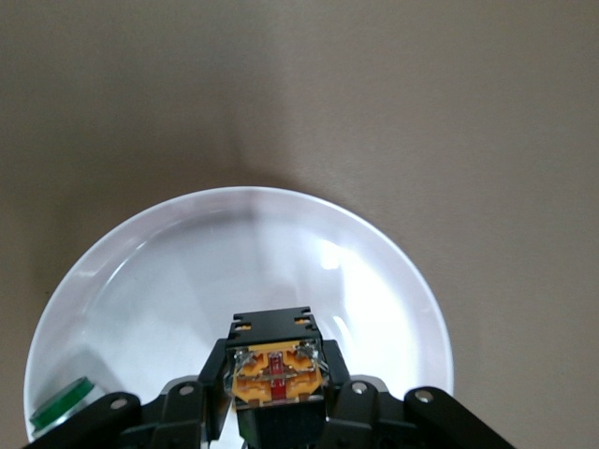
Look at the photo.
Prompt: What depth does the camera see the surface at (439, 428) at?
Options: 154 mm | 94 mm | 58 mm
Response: 94 mm

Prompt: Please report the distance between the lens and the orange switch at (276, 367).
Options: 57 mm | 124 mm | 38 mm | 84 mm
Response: 124 mm

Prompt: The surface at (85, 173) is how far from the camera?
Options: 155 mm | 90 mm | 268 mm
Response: 155 mm

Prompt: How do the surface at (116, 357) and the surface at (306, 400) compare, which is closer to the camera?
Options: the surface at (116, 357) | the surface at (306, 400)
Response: the surface at (306, 400)

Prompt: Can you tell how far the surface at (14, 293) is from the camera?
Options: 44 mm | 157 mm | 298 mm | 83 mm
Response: 157 mm

